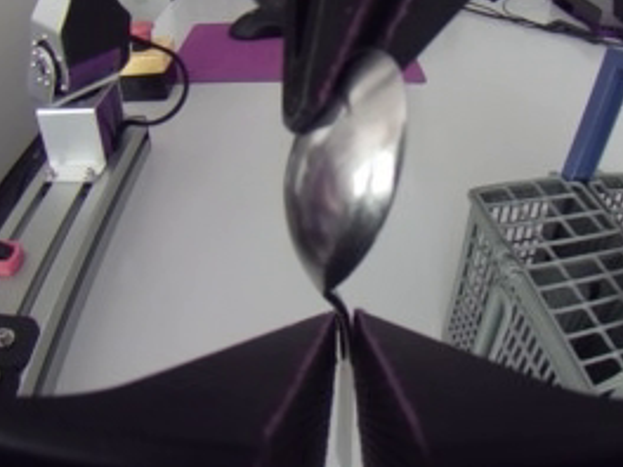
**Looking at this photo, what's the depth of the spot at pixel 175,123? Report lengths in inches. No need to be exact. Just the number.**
23

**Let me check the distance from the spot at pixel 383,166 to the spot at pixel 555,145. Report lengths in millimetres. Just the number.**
561

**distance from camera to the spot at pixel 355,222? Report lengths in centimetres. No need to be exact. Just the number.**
8

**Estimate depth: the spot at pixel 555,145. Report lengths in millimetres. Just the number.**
560

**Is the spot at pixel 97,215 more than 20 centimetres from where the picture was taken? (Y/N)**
Y

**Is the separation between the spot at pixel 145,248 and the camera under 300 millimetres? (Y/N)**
N

